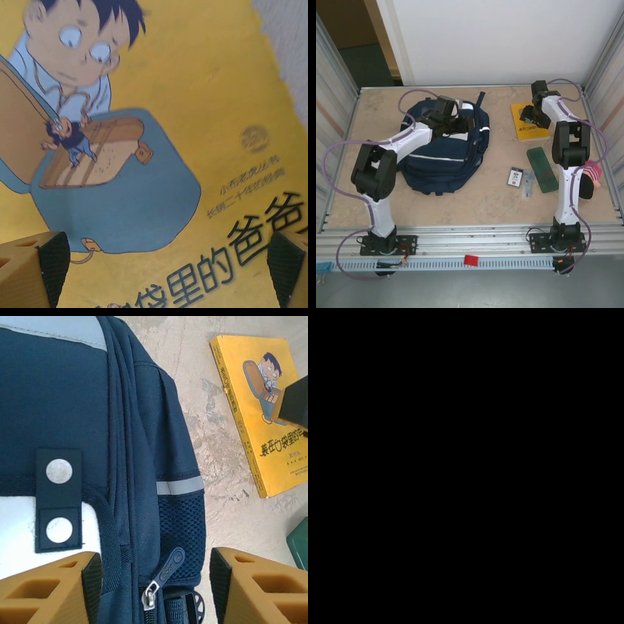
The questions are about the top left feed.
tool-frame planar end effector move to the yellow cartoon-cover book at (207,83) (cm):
right: 1.3, then up: 5.5
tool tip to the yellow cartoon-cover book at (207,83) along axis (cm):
1.9
